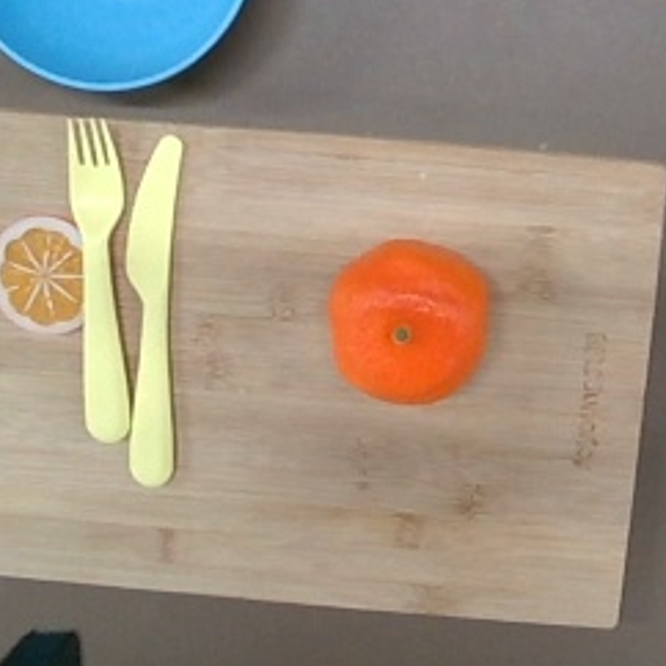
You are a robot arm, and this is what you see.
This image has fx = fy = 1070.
**Determine the physical width of the orange at (408, 306). Measure in cm.**
From the image, the width of the orange at (408, 306) is estimated at 6.8 cm.

